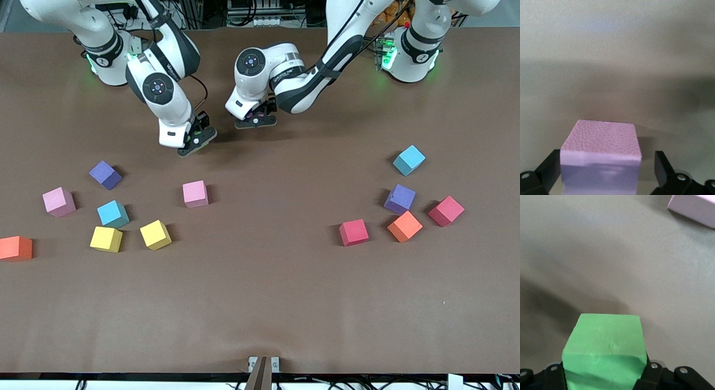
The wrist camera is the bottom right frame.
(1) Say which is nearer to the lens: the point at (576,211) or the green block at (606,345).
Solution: the green block at (606,345)
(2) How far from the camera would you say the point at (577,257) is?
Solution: about 7.5 inches
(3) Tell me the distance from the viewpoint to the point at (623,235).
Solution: about 6.9 inches
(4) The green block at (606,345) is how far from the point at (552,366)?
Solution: about 1.6 inches
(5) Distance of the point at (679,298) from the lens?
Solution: about 7.3 inches
